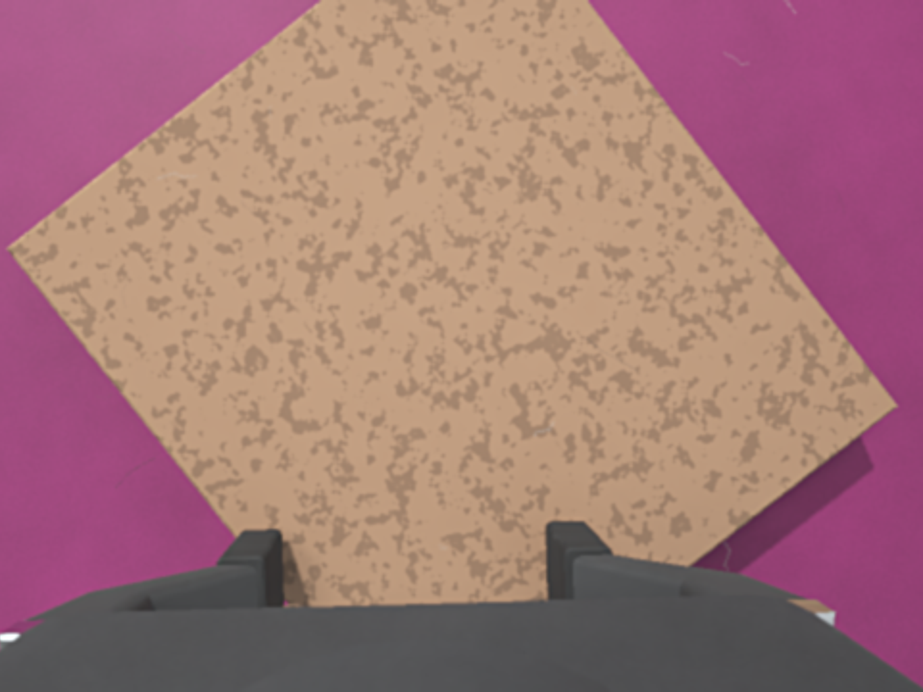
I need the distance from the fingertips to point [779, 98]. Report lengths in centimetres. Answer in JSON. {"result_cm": 14.4}
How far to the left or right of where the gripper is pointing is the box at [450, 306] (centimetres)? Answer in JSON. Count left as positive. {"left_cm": -0.8}
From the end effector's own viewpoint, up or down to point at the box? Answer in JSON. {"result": "up"}
